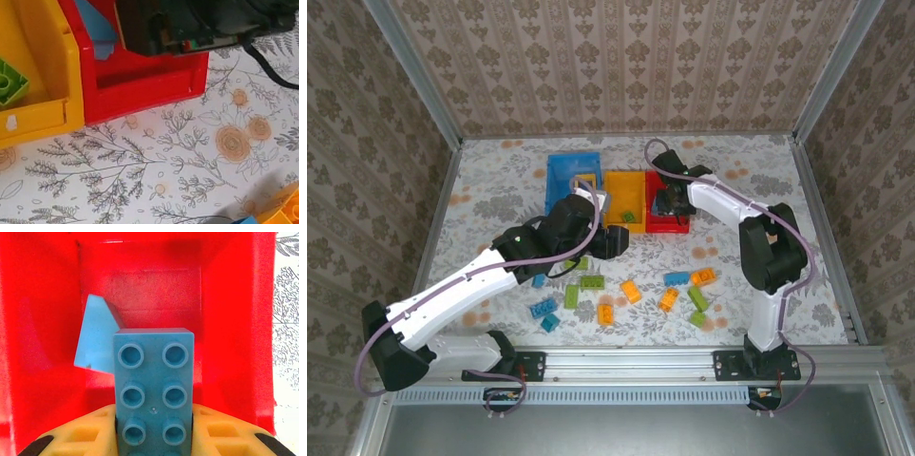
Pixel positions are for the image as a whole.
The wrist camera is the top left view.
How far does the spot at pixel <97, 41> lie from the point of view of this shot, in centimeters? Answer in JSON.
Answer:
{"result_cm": 36.4}
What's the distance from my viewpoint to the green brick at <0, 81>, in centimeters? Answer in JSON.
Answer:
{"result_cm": 33.2}
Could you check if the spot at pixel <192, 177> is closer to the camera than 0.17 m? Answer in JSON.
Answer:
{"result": false}
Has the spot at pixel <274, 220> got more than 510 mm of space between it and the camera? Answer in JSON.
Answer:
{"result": false}
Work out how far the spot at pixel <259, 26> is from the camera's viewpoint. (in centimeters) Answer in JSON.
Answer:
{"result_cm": 25.8}
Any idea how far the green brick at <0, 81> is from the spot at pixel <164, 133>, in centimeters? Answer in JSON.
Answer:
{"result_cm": 15.0}
